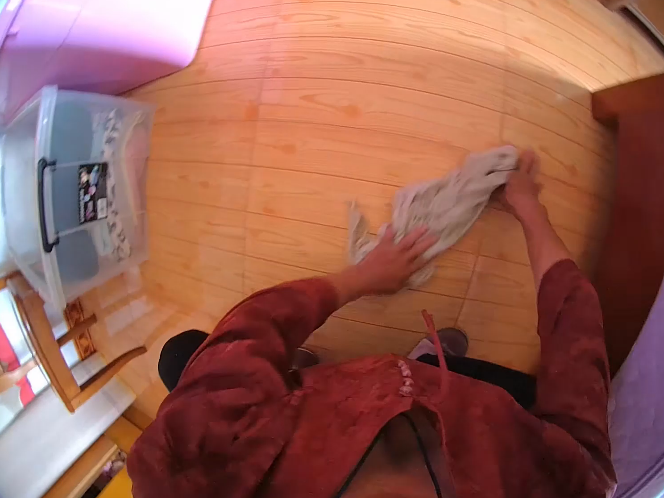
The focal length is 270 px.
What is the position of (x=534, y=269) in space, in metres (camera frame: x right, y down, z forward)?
(0.295, 0.030, 0.319)

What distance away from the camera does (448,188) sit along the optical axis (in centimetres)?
45.7

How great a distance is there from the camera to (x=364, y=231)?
1.767ft

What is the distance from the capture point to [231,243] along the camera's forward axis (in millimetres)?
636

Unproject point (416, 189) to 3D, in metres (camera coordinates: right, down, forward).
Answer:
(0.153, -0.109, 0.476)

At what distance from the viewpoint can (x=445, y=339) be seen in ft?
1.75

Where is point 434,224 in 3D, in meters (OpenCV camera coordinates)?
(0.187, -0.045, 0.474)

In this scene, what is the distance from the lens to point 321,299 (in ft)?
1.28

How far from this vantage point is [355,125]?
49.2 centimetres

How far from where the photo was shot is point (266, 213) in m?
0.58

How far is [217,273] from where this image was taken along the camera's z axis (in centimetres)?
67.5

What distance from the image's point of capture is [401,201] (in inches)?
19.09
